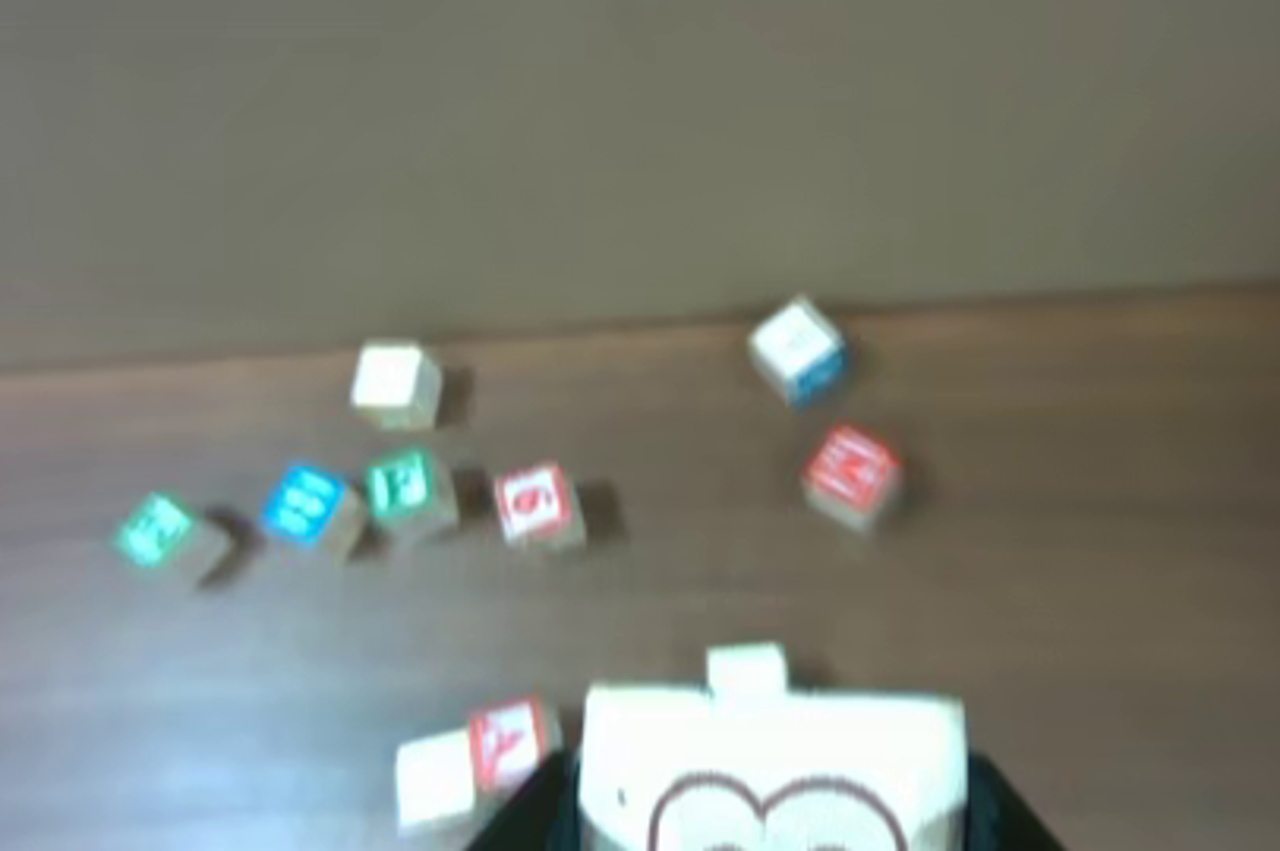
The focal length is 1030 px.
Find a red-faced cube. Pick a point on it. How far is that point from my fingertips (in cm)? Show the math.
Where the fingertips would meet: at (773, 801), depth ~ 9.5 cm
Red-faced cube: at (537, 502), depth ~ 45.2 cm
Ahead = object depth - fingertip depth = 45.2 - 9.5 = 35.7 cm
Right of the fingertips ~ -10.5 cm
Down from the fingertips ~ -0.1 cm
Distance = sqrt(ahead**2 + right**2 + down**2) = sqrt(35.7**2 + (-10.5)**2 + (-0.1)**2) = 37.2 cm
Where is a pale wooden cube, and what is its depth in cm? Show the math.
Position in the image: (395, 382)
Edges: (353, 380), (444, 393)
Size in pixels = sqrt((444 - 353)**2 + (393 - 380)**2) = 92 px
True size ~ 4.2 cm
Distance = focal length * true size / size in pixels = 1030 * 4.2 / 92 = 47.0 cm
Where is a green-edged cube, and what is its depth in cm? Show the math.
Position in the image: (411, 493)
Edges: (397, 453), (425, 537)
Size in pixels = sqrt((425 - 397)**2 + (537 - 453)**2) = 89 px
True size ~ 4.1 cm
Distance = focal length * true size / size in pixels = 1030 * 4.1 / 89 = 47.4 cm
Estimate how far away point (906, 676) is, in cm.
43.7
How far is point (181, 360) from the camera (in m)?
0.537
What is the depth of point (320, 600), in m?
0.475
